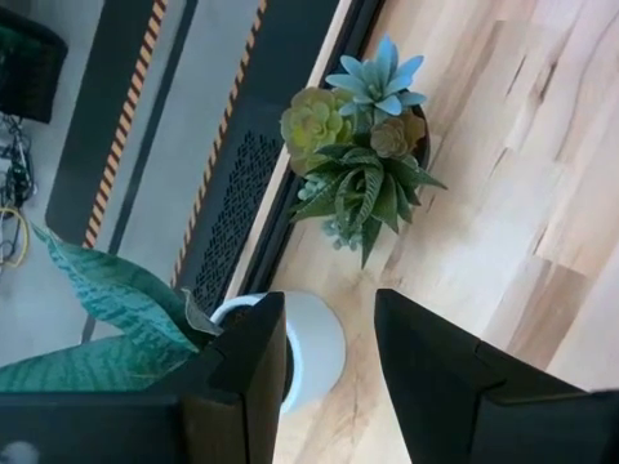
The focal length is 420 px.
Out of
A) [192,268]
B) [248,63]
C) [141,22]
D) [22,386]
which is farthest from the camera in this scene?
[141,22]

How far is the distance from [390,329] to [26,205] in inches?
110.05

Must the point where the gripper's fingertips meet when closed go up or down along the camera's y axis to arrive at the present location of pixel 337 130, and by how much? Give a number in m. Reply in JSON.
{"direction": "up", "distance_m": 0.090}

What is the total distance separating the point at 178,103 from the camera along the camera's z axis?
1705 mm

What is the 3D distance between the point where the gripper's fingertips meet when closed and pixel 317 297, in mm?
267

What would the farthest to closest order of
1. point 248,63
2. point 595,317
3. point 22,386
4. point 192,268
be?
1. point 248,63
2. point 192,268
3. point 595,317
4. point 22,386

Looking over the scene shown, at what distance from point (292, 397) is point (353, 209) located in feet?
0.472

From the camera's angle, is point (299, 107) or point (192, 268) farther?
point (192, 268)

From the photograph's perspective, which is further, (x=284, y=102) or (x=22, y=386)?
(x=284, y=102)

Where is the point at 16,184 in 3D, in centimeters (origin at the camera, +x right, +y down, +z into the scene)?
(-172.4, -27.7, 235.9)

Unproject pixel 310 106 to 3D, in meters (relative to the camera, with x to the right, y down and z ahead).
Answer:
(0.000, -0.089, 0.298)

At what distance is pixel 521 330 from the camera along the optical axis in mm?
293

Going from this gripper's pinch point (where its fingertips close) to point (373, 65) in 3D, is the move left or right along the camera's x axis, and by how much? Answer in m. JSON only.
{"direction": "right", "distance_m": 0.034}

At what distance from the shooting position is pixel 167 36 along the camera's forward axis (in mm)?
1762

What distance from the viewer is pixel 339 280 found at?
0.366m

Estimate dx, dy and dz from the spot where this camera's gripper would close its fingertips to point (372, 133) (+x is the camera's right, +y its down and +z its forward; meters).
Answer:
(0.031, -0.078, 0.136)

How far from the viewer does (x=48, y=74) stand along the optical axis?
7.222 feet

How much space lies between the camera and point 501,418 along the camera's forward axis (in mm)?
54

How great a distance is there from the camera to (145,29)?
1.834m

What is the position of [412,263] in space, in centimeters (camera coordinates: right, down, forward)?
(8.1, 2.5, 33.4)

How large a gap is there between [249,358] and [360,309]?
11.62 inches

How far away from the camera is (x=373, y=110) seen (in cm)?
27.2

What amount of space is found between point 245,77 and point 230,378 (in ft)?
5.184

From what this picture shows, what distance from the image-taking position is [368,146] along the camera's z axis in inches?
10.56

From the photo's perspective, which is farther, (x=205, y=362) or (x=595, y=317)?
(x=595, y=317)

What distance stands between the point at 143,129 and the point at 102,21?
68.8cm

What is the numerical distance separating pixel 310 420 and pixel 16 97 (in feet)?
8.347
